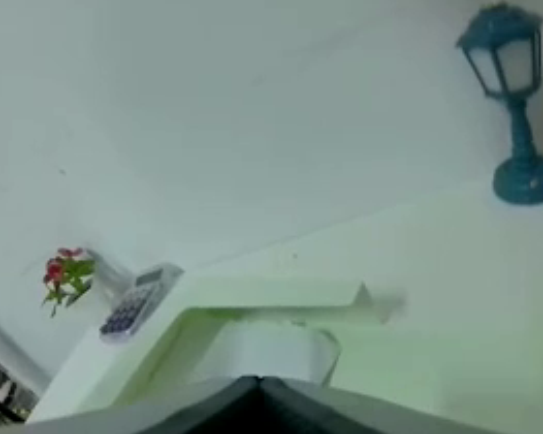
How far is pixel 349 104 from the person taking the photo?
334mm

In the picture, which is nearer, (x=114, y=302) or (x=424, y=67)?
(x=424, y=67)

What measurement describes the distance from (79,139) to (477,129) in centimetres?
54.2

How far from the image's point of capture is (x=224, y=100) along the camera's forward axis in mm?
361

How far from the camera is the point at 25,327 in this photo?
869 millimetres

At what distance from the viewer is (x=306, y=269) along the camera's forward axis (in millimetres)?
372

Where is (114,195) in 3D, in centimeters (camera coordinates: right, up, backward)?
(-25.3, 3.7, -47.3)

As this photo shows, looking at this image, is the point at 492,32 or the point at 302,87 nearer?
the point at 492,32

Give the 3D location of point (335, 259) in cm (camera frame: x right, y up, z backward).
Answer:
(7.5, -4.9, -36.0)

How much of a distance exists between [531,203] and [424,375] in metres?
0.21

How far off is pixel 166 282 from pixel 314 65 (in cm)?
39.1

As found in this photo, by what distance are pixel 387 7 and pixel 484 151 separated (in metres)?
0.19

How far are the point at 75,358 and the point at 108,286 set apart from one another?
176 mm

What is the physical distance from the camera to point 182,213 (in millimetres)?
462

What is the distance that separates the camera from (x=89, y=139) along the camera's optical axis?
1.403 feet

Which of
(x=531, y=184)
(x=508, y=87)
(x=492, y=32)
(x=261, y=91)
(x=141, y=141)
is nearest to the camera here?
(x=492, y=32)

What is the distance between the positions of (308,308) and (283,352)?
68 mm

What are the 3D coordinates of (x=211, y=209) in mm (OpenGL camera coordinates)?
(-86, 11, -446)

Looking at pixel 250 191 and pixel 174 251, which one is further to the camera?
pixel 174 251

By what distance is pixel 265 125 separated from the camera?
36.7 cm

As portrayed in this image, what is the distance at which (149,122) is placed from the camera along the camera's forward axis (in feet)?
1.30

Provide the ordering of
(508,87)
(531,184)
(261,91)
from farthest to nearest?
(261,91), (531,184), (508,87)

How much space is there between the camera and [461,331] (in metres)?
0.21
